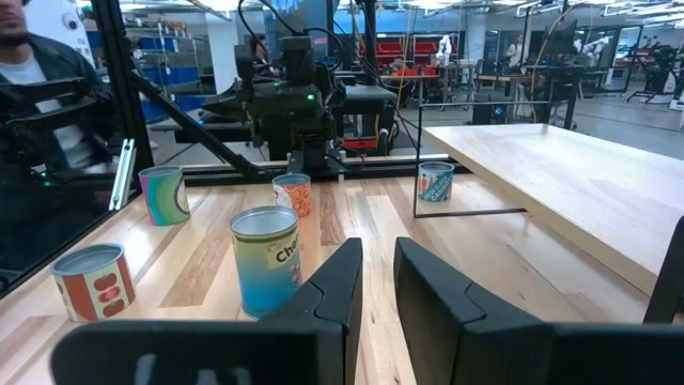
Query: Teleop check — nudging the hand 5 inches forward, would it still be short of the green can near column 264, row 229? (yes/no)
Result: yes
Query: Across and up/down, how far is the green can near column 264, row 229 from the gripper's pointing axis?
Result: Aligning the claw with the green can near column 264, row 229 in gripper coordinates takes 3.6 inches to the left and 3.6 inches down.
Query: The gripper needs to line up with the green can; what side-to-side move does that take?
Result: In the left-right direction, the green can is displaced from the claw by 3.6 inches to the left.
